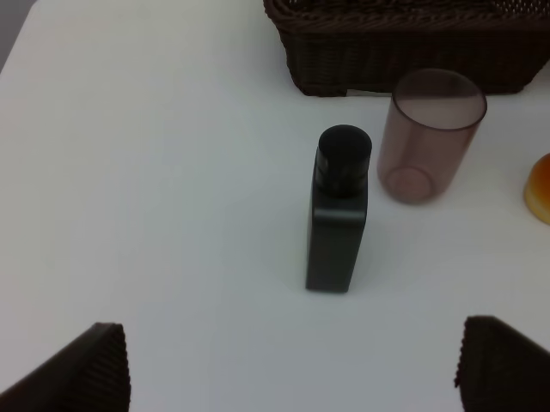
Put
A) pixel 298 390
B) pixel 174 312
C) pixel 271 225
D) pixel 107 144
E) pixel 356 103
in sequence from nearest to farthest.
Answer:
1. pixel 298 390
2. pixel 174 312
3. pixel 271 225
4. pixel 107 144
5. pixel 356 103

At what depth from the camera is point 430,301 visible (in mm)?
382

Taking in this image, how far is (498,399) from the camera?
0.105m

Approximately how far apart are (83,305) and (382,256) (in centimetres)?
22.4

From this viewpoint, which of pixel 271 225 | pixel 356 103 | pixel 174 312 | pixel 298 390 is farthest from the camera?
pixel 356 103

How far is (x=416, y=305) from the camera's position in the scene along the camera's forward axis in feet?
1.247

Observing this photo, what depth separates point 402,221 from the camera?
424mm

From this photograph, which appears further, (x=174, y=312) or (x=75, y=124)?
(x=75, y=124)

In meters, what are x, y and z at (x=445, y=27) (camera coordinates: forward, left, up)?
(0.423, -0.134, 0.146)

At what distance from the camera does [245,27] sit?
573 mm

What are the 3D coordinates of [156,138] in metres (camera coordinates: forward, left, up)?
(0.474, 0.111, 0.064)

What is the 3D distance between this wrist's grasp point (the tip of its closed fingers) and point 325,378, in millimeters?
240

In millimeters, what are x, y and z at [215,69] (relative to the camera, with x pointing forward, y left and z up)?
(532, 65, 142)

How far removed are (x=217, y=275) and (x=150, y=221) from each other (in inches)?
2.99

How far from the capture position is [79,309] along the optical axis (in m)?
0.374

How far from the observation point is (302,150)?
46.9 cm

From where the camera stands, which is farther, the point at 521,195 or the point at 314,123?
the point at 314,123

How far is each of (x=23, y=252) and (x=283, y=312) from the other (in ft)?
0.667

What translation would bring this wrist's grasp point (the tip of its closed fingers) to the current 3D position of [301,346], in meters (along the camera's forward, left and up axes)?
(0.236, -0.012, -0.065)

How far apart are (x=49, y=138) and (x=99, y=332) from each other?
1.337 ft

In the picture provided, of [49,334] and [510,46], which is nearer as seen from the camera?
[49,334]

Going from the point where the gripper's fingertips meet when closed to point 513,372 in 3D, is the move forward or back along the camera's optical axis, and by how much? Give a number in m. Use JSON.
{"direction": "back", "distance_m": 0.025}

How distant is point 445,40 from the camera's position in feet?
1.450

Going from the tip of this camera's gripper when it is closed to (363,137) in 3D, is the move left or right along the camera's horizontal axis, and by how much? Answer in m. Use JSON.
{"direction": "right", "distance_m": 0.046}

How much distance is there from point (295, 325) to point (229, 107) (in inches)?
9.05

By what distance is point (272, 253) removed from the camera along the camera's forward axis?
15.93 inches

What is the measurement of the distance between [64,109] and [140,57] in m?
0.097
